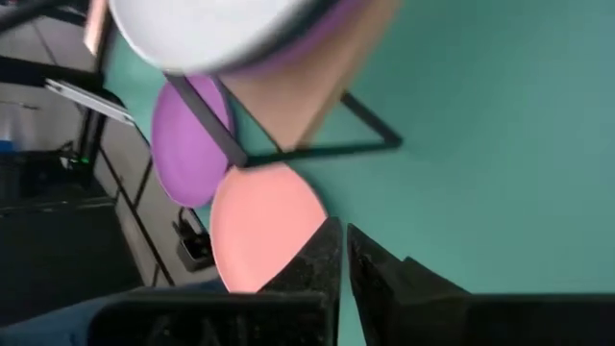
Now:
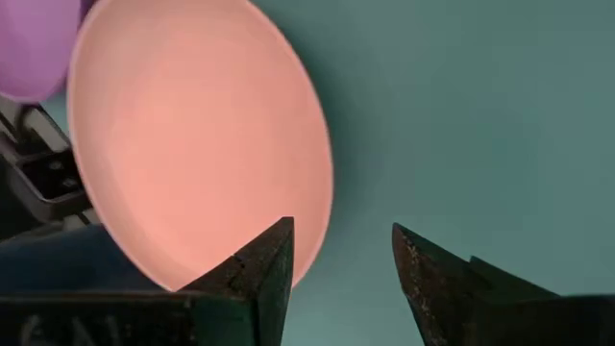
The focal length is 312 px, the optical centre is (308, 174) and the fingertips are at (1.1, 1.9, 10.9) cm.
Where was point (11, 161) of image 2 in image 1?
[178, 238]
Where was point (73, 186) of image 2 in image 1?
[206, 253]
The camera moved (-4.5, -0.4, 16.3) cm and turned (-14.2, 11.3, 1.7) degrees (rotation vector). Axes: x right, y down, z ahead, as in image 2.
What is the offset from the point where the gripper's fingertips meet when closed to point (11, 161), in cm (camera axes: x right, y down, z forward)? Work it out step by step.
Same point in image 1: (178, 238)
Lens distortion: small
Corrected for the turn = (178, 238) rotated by (14.2, -11.3, -1.7) degrees = (103, 167)
Disparity in x = 103 - 11 = 92 px
Pixels from centre = 103 - 308 = -205 px
Depth = (focal length * move right - pixels from centre * move ahead) / disparity = (312 * (-4.5) - (-205) * 16.3) / 92 = (-1404 - (-3341.5)) / 92 = 1937.5 / 92 = 21.1 cm
Right of the camera ~ -20.4 cm
Down from the camera ~ -0.9 cm
Offset = (right, down, depth) - fingertips = (-20.4, -0.9, 21.1) - (1.1, 1.9, 10.9) = (-21.5, -2.8, 10.2) cm
Between the fingers? no
